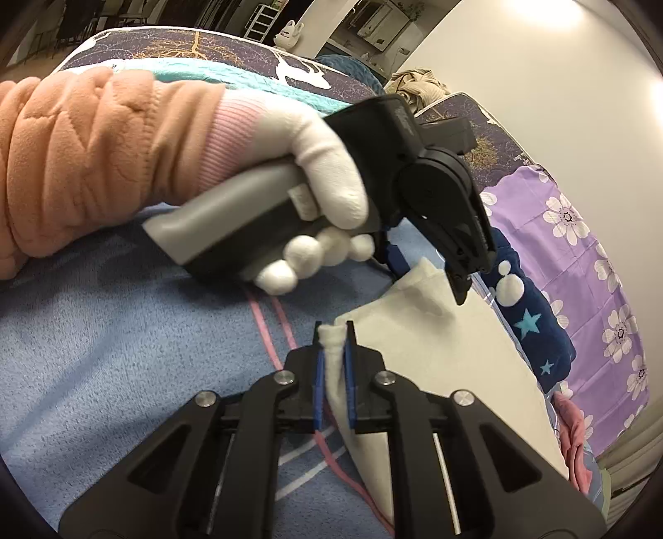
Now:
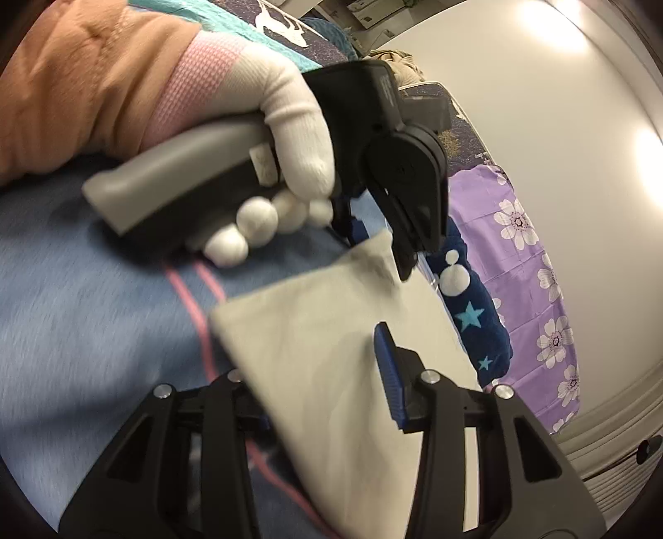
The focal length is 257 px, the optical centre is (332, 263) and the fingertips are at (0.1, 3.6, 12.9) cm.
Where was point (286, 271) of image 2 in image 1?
[337, 309]
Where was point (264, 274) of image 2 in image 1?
[316, 310]
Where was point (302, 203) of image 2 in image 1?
[343, 239]
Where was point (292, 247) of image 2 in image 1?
[339, 284]
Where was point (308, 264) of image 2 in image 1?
[360, 299]
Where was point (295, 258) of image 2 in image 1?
[342, 293]
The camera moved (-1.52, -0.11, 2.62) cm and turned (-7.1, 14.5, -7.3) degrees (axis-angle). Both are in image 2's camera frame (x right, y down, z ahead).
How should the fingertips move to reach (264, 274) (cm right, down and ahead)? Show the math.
In image 1: (316, 310)
Lens distortion: too large to triangulate
Depth ≈ 12.5 cm
Right of the camera = (x - centre x) × depth / focal length = (264 - 332) × 12.5 / 257 = -3.3 cm
Down from the camera = (y - centre y) × depth / focal length = (274 - 263) × 12.5 / 257 = 0.5 cm
Offset = (right, down, depth) - fingertips = (-3.3, 0.5, 12.5) - (0.1, 3.6, 12.9) = (-3.4, -3.1, -0.4) cm
Would the fingertips close on that exact spot? no
